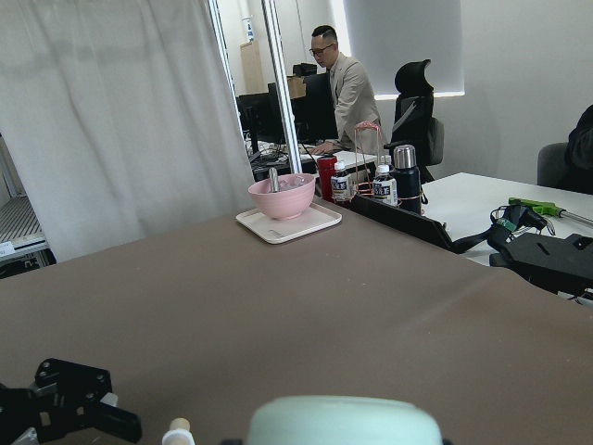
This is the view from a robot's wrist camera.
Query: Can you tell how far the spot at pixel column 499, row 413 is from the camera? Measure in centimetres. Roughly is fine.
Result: 47 centimetres
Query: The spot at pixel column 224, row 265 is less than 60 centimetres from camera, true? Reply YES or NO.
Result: NO
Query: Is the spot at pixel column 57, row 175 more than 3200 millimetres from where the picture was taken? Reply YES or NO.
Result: NO
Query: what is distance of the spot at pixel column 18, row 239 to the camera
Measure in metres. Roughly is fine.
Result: 1.75 metres
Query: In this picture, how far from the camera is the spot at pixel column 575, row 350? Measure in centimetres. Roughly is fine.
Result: 54 centimetres
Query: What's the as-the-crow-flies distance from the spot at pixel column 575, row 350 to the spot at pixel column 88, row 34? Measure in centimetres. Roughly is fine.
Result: 186 centimetres
